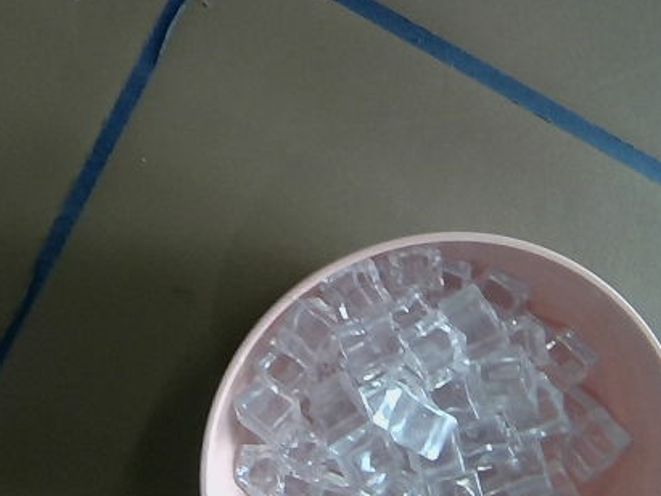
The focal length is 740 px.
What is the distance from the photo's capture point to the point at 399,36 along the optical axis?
38.1cm

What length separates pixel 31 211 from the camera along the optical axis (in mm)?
371

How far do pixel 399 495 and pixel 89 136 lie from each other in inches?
9.06

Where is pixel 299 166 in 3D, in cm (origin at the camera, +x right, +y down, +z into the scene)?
(-1.6, -4.2, 38.5)

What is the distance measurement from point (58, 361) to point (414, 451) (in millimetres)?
189

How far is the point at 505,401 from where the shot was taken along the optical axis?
1.113 feet

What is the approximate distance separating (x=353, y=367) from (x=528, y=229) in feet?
0.426

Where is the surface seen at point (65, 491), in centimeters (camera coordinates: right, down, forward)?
(-14.2, 13.1, 39.5)

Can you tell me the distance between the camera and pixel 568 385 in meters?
0.361

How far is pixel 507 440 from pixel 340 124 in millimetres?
171

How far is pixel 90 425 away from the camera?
1.284 ft

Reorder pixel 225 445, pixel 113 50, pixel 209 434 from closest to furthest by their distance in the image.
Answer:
pixel 209 434, pixel 225 445, pixel 113 50

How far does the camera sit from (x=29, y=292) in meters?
0.377

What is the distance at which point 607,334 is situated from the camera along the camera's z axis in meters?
0.341

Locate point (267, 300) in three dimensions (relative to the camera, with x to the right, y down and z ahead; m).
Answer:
(-0.033, 0.028, 0.393)

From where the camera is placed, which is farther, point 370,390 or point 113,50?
point 113,50

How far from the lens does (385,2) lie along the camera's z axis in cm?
37.7

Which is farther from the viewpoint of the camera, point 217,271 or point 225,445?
point 217,271

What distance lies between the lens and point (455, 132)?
0.392 m

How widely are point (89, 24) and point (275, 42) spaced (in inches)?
3.72

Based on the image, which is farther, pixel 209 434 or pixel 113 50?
pixel 113 50

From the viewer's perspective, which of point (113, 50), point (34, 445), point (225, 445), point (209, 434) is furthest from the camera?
point (34, 445)

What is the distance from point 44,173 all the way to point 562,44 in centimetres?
27.5
